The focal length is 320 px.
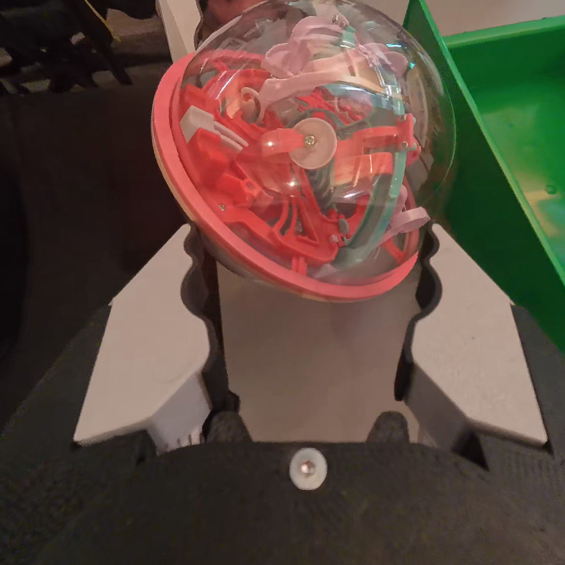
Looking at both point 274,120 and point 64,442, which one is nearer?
point 64,442

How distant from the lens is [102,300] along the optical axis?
0.296 meters

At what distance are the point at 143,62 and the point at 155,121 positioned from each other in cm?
147.9

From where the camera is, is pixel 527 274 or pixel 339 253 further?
pixel 527 274

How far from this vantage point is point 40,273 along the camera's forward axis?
0.307m

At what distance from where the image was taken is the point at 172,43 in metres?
0.177

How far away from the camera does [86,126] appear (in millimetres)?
341

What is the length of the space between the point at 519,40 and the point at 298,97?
28.1 centimetres

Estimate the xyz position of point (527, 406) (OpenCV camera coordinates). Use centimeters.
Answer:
(4.9, 2.4, 6.1)

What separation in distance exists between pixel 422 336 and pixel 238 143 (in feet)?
0.322

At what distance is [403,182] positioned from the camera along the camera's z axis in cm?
12.8

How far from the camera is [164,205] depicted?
306mm

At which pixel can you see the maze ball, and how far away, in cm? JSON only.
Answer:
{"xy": [302, 138], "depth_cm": 11.8}

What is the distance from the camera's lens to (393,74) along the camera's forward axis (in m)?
0.124

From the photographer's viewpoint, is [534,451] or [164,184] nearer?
[534,451]

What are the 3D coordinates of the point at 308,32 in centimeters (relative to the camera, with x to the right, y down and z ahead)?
(1.1, -10.7, 12.4)

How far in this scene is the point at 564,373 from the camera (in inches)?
2.58
